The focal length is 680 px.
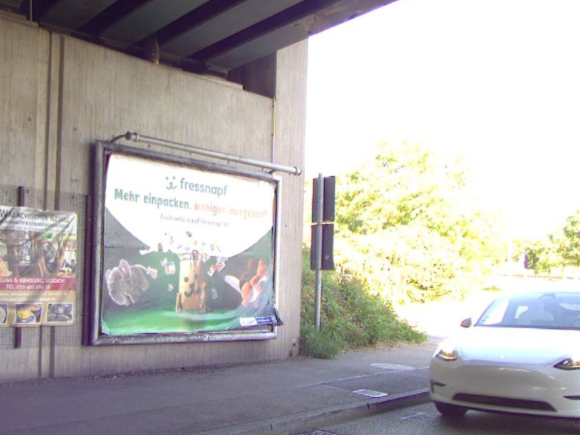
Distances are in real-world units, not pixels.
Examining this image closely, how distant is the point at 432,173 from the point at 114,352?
5561 centimetres

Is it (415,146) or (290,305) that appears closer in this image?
(290,305)

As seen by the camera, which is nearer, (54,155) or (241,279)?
(54,155)

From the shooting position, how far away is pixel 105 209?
30.1 ft

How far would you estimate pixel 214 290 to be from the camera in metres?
10.8

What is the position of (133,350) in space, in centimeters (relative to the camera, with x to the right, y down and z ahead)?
(-225, 185, 959)

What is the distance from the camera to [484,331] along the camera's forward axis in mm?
8886

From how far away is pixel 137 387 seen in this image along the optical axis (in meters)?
8.24

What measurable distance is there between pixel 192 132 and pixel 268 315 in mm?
3186

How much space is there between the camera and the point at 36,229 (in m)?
8.47

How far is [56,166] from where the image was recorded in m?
8.84

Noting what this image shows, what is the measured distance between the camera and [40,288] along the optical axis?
8.45 m

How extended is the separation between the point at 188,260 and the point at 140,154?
174cm

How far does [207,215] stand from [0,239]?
3.58m

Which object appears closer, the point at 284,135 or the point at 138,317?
the point at 138,317

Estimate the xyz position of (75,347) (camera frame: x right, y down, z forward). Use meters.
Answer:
(-2.89, 1.69, 8.85)

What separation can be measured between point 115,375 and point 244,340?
9.57ft

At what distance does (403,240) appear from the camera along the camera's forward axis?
51.3 m

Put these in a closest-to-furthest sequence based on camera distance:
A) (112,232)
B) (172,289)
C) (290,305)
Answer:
1. (112,232)
2. (172,289)
3. (290,305)

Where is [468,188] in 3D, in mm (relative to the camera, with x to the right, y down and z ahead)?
(15255, -2293, 64194)

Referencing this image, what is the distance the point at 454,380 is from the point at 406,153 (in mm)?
55636

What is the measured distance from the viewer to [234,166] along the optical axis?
11241 millimetres

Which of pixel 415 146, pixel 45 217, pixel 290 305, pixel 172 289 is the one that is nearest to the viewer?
pixel 45 217
